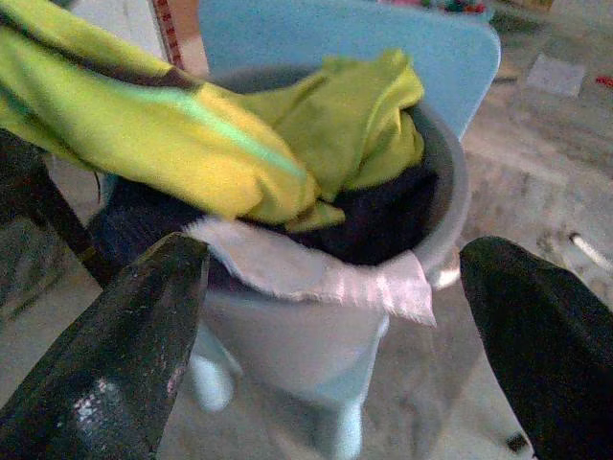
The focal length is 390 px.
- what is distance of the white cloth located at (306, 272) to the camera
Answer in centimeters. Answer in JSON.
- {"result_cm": 23.4}
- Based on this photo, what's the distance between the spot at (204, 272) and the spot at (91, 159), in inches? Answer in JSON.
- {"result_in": 7.0}
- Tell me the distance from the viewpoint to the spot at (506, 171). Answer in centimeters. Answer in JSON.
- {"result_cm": 114.1}
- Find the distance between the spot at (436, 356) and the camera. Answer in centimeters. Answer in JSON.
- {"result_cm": 80.5}
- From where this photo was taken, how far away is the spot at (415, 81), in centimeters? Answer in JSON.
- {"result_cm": 35.9}
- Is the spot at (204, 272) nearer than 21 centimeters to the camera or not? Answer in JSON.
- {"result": true}
